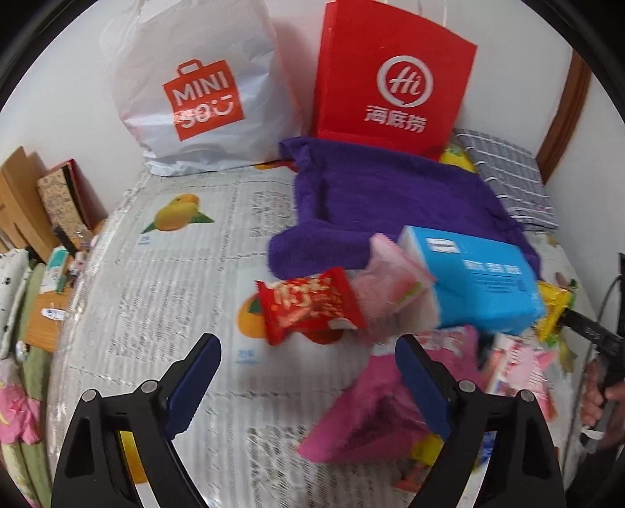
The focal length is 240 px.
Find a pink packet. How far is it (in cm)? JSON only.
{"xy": [393, 279], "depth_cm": 15.7}
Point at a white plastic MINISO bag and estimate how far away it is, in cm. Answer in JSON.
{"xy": [200, 90], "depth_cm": 20.6}
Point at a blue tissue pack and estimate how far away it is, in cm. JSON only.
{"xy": [487, 288], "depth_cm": 14.5}
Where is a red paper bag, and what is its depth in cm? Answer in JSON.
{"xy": [393, 73], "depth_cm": 22.9}
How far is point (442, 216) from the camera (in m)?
0.288
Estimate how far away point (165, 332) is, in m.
0.162
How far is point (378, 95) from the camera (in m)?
0.261
